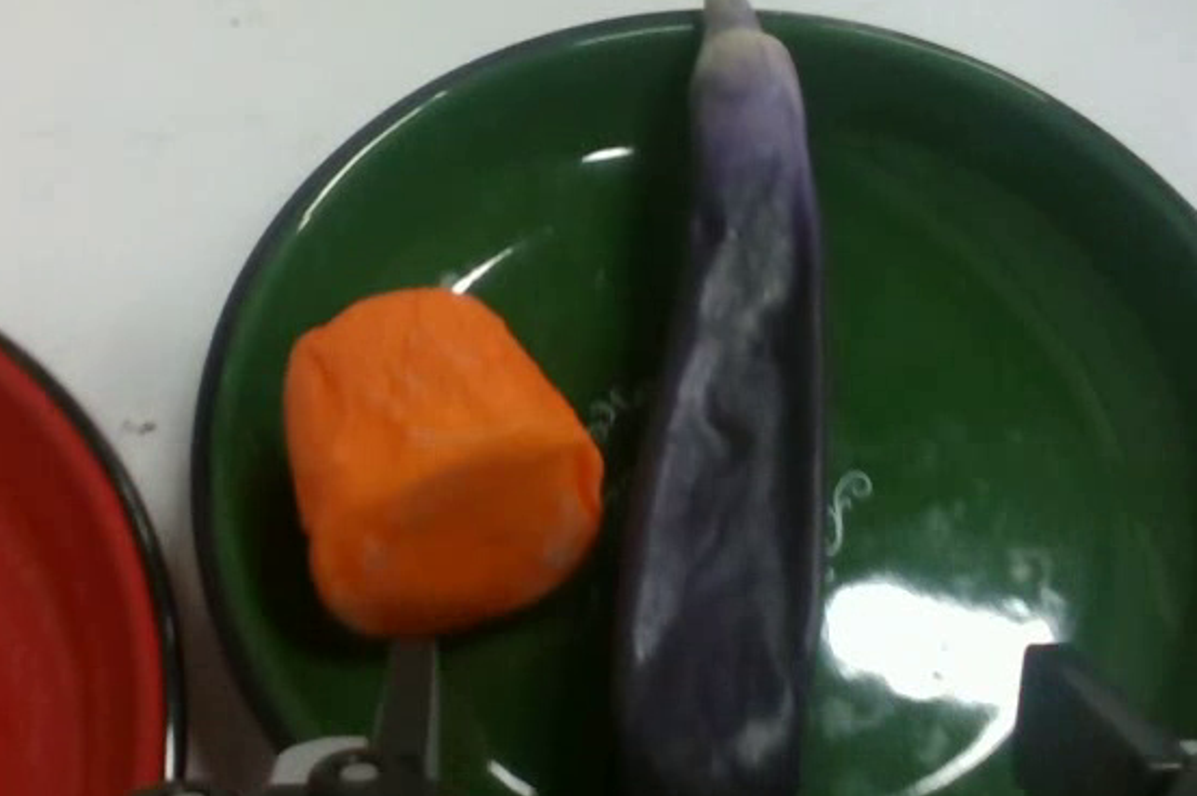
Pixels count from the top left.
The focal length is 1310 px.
real distance the green plate located at (1011, 260) to the orange carrot-coloured chunk located at (444, 463)	16 cm
the orange carrot-coloured chunk located at (444, 463) width, estimated	5 cm
camera range to the orange carrot-coloured chunk located at (444, 463)	22 cm
